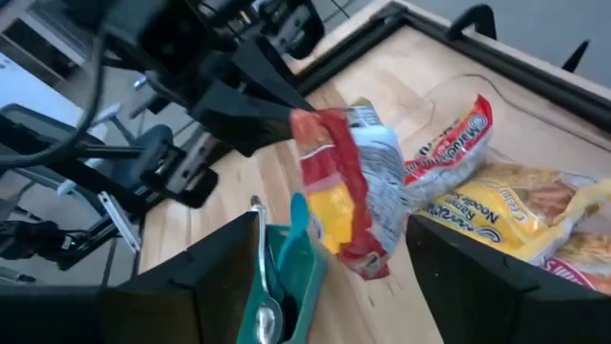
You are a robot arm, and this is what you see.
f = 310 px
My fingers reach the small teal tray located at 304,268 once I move 1 centimetre left, 20 centimetres down and 24 centimetres forward.
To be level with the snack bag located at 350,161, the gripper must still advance 5 centimetres.
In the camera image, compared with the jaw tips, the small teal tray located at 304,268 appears lower.
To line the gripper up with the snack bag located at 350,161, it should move 1 centimetre right and 1 centimetre up.
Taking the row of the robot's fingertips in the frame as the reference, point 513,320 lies below it.
